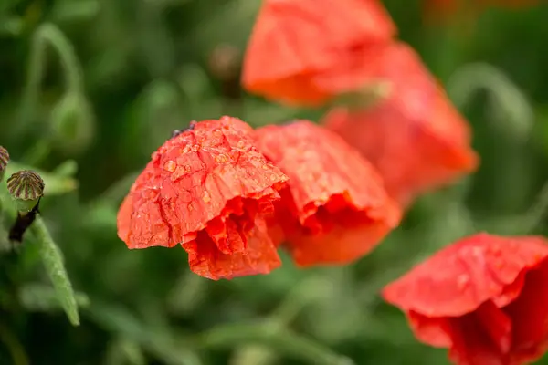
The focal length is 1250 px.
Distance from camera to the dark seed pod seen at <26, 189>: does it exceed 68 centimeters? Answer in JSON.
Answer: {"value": false}
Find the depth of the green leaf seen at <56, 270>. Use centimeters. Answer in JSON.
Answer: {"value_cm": 38.4}
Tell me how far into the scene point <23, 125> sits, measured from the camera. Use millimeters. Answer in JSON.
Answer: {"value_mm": 500}
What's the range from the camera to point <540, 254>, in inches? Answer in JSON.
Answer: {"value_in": 16.4}
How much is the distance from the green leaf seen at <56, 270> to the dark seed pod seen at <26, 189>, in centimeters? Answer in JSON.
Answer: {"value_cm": 2.8}
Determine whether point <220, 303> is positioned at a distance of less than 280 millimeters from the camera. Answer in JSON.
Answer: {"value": false}
